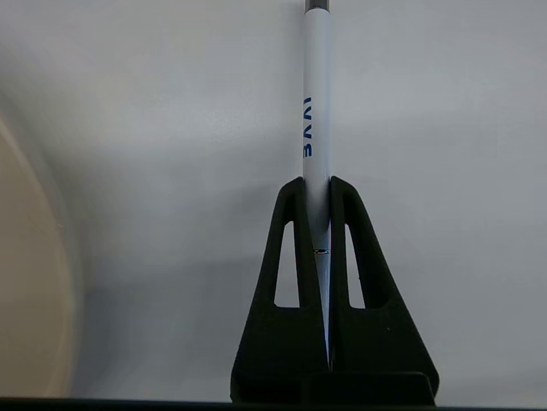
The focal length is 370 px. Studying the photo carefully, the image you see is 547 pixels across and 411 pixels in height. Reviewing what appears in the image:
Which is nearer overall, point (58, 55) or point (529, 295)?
point (58, 55)

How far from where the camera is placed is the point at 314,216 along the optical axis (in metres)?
0.135

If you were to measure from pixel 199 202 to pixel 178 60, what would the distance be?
0.236 feet

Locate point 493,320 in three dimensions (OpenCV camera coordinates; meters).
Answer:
(0.135, 0.070, 0.222)

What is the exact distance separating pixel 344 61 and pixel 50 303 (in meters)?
0.196

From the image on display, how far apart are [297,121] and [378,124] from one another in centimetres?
4.6

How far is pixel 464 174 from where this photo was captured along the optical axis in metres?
0.210

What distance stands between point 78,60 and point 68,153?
0.045m

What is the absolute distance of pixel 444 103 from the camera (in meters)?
0.205

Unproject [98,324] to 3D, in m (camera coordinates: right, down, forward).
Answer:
(-0.091, 0.062, 0.192)

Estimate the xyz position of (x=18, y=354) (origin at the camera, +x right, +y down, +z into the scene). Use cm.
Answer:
(-12.8, 7.5, 18.5)

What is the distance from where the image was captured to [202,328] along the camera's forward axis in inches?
7.91

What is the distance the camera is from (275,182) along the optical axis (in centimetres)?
19.4

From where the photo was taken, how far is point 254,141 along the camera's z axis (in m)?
0.192

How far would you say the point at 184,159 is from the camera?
0.190 m

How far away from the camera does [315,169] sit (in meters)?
0.138

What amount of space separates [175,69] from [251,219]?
8.5cm

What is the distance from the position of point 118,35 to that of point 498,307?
0.261 meters

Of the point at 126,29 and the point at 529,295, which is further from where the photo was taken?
the point at 529,295

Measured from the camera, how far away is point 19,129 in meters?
0.177
